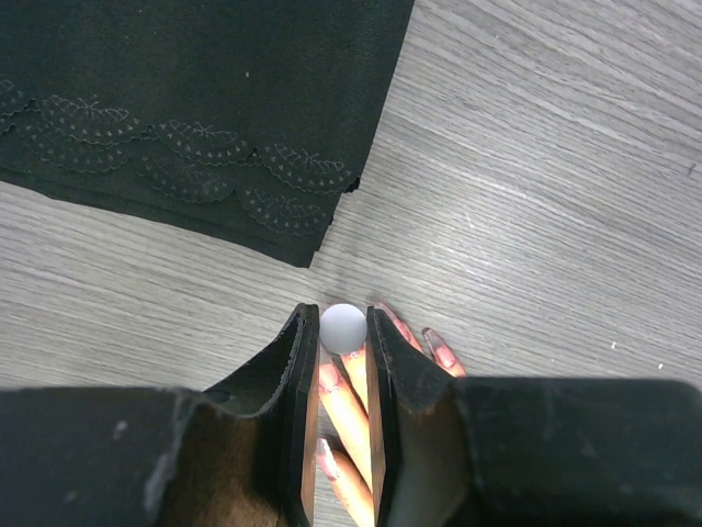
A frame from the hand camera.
**Need to know the nearer one: the nails seen at (x=432, y=346) or the point at (x=214, y=26).**
the point at (x=214, y=26)

**What's the range from the camera to the small pale round brush cap seen at (x=343, y=326)? A rough figure will do. Spell it out.**
fifteen centimetres

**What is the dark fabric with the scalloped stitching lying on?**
a grey wood-grain surface

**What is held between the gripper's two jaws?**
a small pale round object

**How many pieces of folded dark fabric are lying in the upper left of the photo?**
one

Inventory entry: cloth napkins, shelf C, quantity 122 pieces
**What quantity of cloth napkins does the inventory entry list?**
122 pieces

